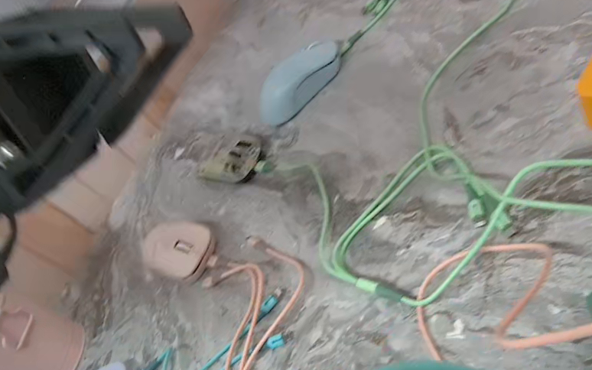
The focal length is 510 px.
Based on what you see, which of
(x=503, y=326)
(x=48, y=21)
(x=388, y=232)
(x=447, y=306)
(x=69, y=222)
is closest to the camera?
(x=48, y=21)

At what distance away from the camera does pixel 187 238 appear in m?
0.549

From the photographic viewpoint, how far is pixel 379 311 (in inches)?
14.24

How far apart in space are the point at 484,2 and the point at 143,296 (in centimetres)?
44.6

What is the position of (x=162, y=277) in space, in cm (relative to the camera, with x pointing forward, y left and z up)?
(57.9, 14.6, -9.8)

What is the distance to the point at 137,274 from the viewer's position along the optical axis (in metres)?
0.617

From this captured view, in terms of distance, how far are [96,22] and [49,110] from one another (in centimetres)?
4.2

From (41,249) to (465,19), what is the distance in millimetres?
616

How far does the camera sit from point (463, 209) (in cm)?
36.7

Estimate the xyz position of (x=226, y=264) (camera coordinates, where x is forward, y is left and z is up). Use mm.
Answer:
(516, 68, -76)

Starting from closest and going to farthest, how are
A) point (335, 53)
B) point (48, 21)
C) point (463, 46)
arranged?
point (48, 21) < point (463, 46) < point (335, 53)

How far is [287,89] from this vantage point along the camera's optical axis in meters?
0.573

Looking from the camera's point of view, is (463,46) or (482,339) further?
(463,46)

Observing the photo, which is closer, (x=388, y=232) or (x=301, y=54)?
(x=388, y=232)

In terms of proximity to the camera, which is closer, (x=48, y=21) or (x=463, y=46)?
(x=48, y=21)

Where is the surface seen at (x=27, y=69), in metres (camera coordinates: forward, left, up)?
(0.229, 0.106, 0.041)

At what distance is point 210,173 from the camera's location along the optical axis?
60.5cm

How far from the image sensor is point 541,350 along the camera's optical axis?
0.891 ft

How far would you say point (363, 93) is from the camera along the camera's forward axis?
0.526 m

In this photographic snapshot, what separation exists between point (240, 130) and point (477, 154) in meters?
0.333

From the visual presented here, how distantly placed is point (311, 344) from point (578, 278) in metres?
0.197

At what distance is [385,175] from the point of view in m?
0.439

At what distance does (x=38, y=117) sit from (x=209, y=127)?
0.480 m
